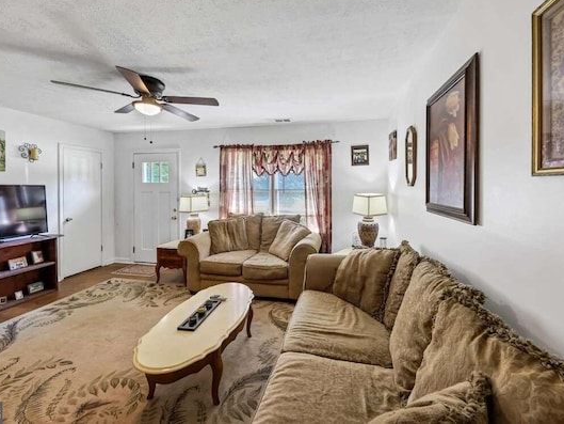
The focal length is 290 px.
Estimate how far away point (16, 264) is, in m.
3.486
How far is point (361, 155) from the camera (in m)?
4.344
